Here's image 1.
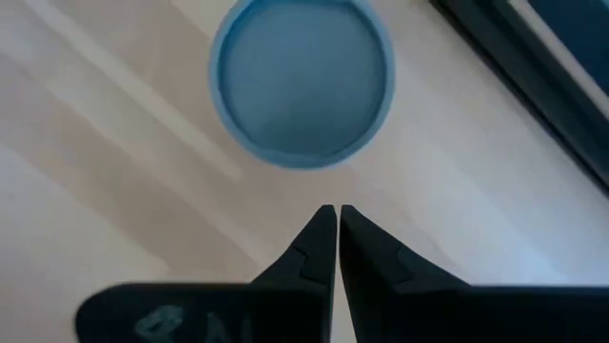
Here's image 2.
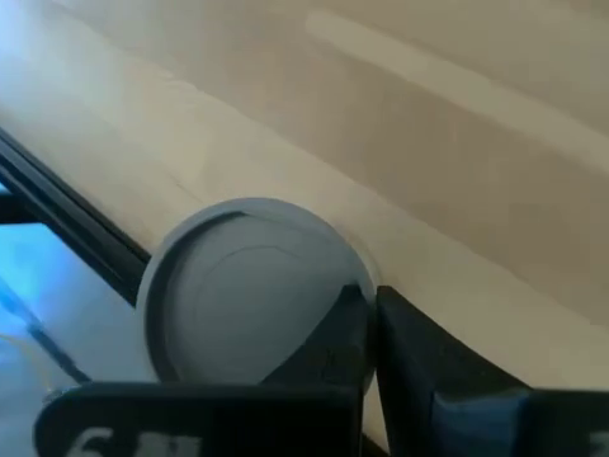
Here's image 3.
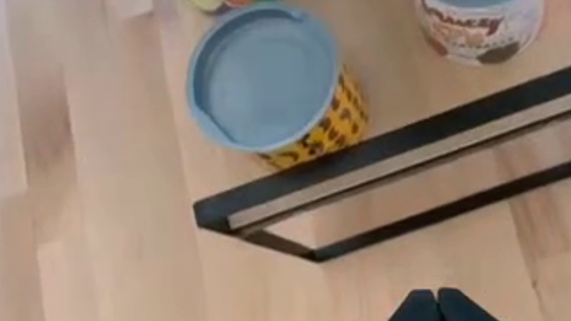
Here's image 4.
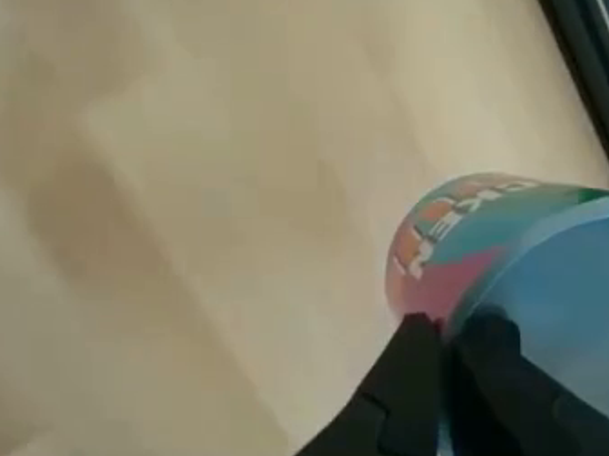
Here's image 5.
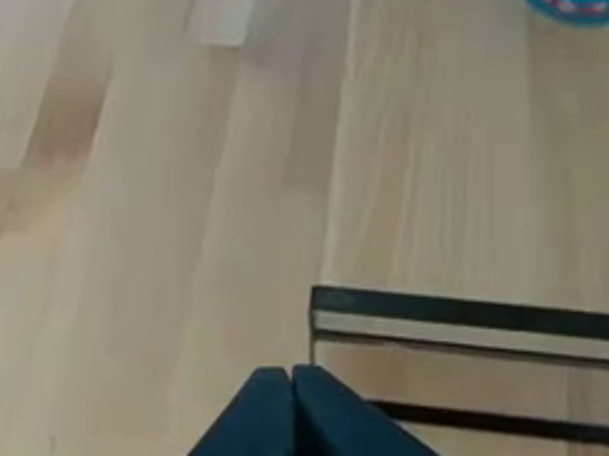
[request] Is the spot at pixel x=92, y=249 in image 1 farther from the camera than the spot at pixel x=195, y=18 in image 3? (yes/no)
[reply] no
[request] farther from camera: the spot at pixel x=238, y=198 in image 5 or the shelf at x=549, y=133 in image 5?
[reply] spot at pixel x=238, y=198 in image 5
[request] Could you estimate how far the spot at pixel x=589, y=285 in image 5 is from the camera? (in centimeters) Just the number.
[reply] 37.0
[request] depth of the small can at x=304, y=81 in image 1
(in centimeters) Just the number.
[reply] 11.2
